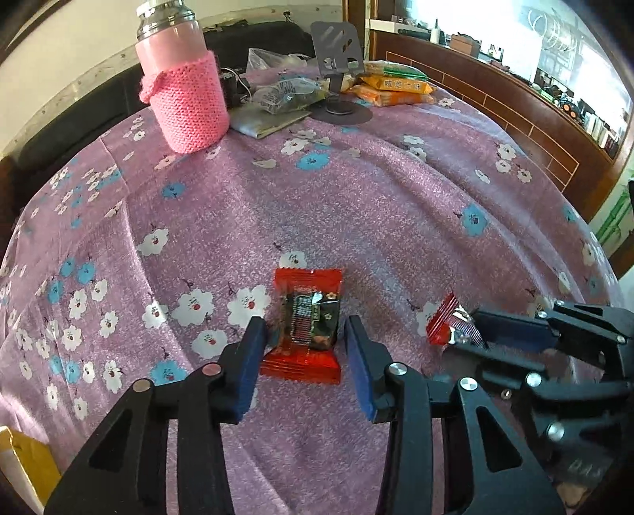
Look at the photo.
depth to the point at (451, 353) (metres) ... 0.090
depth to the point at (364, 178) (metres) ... 0.176
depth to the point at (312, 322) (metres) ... 0.109
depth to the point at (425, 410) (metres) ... 0.053
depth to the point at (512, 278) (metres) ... 0.122
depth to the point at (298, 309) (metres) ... 0.111
